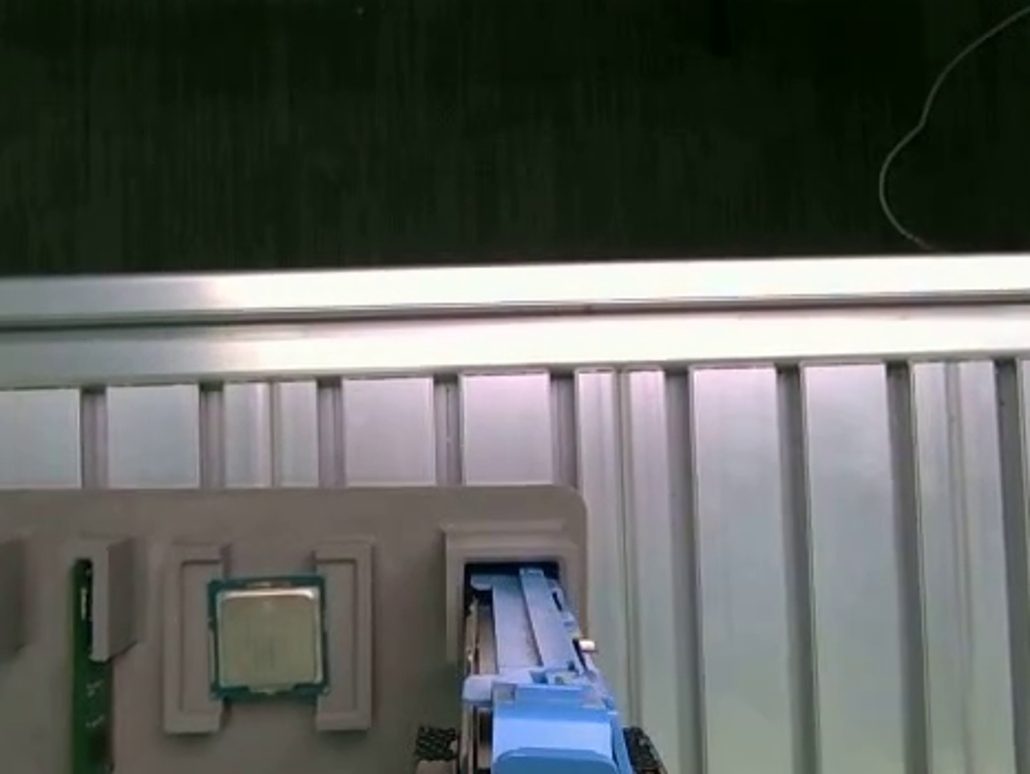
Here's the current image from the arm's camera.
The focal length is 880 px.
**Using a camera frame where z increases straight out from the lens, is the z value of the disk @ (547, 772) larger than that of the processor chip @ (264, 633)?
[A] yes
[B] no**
B

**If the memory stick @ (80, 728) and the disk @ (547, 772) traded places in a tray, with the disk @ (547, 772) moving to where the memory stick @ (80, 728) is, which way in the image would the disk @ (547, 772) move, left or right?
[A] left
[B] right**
A

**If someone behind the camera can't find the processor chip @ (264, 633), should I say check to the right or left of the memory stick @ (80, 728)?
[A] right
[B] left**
A

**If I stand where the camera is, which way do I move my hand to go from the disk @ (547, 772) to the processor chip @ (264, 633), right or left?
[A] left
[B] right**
A

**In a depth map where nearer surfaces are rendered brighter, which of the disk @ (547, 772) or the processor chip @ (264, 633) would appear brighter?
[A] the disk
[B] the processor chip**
A

